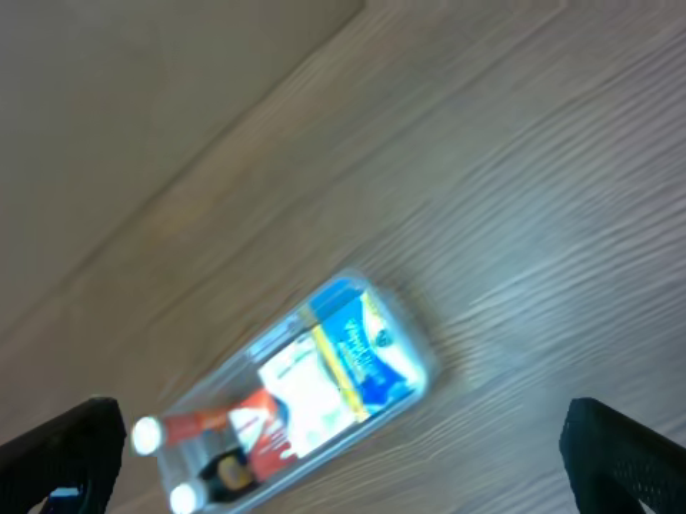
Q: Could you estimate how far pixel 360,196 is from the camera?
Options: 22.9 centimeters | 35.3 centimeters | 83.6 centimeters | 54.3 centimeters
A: 54.3 centimeters
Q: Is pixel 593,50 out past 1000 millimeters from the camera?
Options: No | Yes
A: No
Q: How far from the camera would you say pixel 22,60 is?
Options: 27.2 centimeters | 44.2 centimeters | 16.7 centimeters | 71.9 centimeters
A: 44.2 centimeters
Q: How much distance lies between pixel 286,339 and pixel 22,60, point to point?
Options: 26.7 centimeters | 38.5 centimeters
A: 38.5 centimeters
